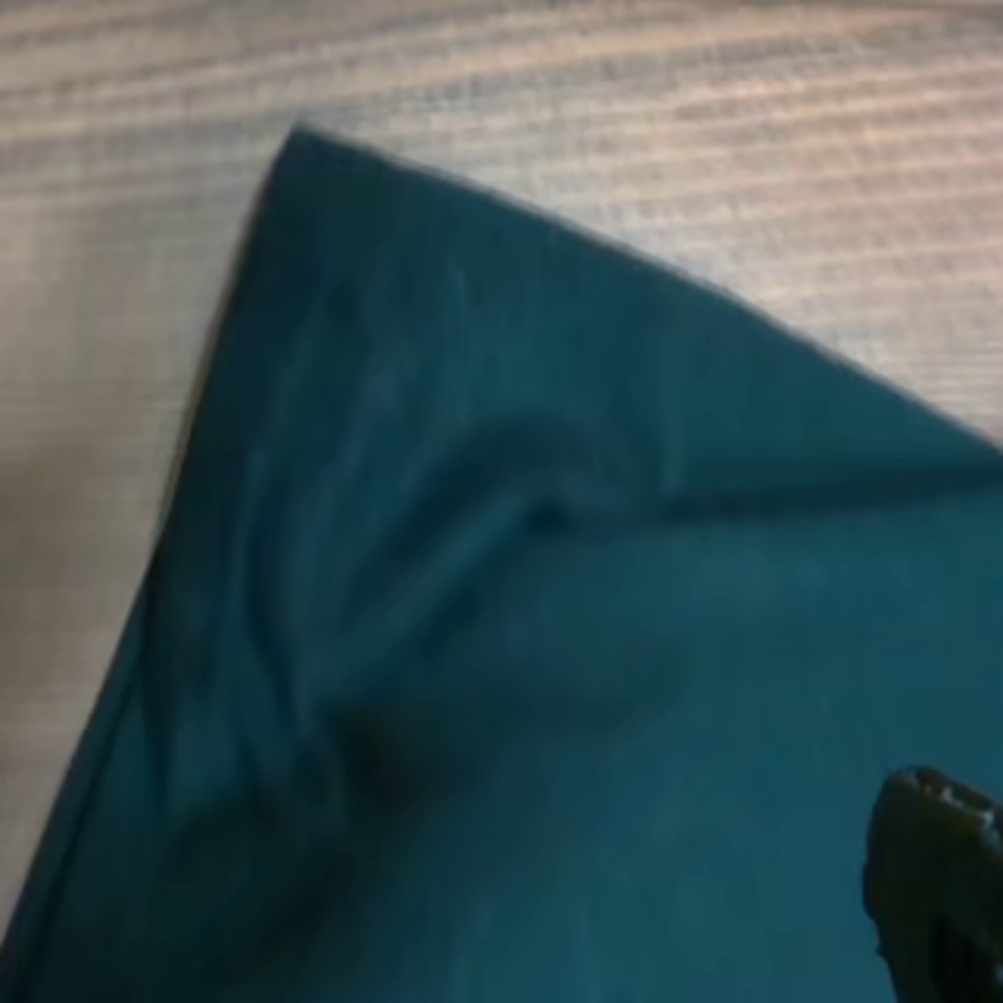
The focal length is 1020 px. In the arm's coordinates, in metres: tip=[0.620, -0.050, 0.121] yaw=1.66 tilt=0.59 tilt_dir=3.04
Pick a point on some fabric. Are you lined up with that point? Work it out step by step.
Fabric: at (599, 580)
Going straight down, the gripper lands at: (314, 675)
Offset right in the picture: about 0.061 m
Offset up in the picture: about 0.021 m
Picture right, in the arm's axes = (cos(yaw), sin(yaw)) = (cos(1.66), sin(1.66)) = (-0.089, 0.996)
Picture up, in the arm's axes = (-sin(yaw), cos(yaw)) = (-0.996, -0.089)
Move = offset right * picture right + offset up * picture up = 0.061 * (-0.089, 0.996) + 0.021 * (-0.996, -0.089) = (-0.026, 0.059) m
Goal = tip + move = (0.620, -0.050) + (-0.026, 0.059) = (0.594, 0.009) m
Length of the move = sqrt((-0.026)^2 + 0.059^2) = 0.064 m
Lined up (within 0.02 m)? 0.064 >= 0.02, so no
